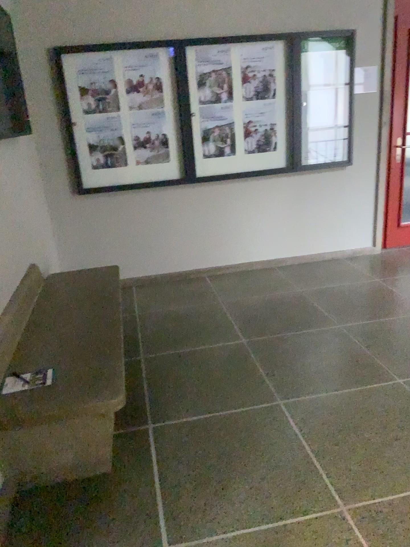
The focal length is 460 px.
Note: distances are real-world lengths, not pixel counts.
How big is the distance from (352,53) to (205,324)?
8.77 ft

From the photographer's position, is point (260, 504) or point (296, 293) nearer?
point (260, 504)

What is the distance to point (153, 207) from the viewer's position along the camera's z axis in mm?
4023

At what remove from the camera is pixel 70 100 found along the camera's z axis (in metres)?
3.61

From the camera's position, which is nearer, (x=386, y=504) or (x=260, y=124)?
(x=386, y=504)

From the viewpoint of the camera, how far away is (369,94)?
4082 mm

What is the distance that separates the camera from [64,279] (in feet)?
10.1

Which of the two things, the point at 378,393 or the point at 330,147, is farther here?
the point at 330,147

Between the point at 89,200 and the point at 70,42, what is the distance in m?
1.22

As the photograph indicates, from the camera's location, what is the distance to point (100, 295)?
2758 millimetres

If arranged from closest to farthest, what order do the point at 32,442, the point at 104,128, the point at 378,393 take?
the point at 32,442 < the point at 378,393 < the point at 104,128

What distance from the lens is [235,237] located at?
4.26m

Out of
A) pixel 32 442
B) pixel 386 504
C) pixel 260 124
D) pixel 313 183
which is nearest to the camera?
pixel 386 504

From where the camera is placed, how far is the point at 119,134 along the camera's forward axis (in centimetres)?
377

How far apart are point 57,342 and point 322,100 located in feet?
10.2

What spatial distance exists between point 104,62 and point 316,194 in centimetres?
218

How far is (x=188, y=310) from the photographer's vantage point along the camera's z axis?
3.56 meters

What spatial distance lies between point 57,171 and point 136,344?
1.68 m

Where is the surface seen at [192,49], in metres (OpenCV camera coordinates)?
(-0.10, -1.76, 3.67)

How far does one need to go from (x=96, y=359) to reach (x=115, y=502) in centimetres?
58

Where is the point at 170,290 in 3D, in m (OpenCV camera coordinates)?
(-0.29, 0.20, 3.99)

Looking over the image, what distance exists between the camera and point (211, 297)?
3783 millimetres

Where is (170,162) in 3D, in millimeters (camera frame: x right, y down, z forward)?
(-286, -902, 3912)
